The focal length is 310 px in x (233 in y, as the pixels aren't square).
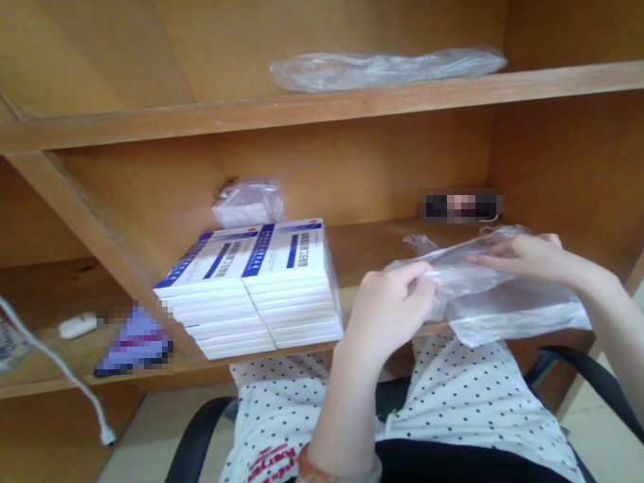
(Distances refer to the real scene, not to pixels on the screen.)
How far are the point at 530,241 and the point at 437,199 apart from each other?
13.50 inches

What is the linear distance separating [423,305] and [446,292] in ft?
0.162

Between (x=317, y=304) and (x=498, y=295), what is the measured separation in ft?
0.777

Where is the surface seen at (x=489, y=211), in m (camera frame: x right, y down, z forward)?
(0.344, -0.081, 0.592)

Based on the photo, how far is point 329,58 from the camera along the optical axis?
0.884ft

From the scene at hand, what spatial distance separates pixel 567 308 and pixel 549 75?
0.340m

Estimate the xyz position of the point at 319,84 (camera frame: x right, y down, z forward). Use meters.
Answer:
(-0.002, -0.202, 0.288)

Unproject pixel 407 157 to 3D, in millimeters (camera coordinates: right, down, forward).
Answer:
(169, -219, 574)

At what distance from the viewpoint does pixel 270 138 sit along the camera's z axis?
0.533 metres

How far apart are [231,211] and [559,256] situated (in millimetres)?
433

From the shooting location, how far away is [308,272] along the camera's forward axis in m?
0.306

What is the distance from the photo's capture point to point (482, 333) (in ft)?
1.172

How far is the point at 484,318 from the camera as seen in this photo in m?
0.363

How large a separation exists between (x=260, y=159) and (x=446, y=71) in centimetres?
38.9

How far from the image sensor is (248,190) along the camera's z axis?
0.499 m

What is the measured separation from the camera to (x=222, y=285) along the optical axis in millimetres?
314

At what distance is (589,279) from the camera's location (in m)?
0.260

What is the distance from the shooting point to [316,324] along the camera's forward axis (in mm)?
359
